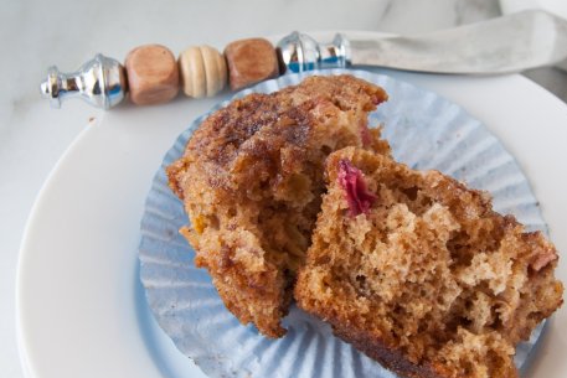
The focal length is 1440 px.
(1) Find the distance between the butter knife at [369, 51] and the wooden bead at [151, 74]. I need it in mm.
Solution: Best guess: 69 mm.
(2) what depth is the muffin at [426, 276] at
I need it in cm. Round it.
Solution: The muffin at [426, 276] sits about 39 cm away.
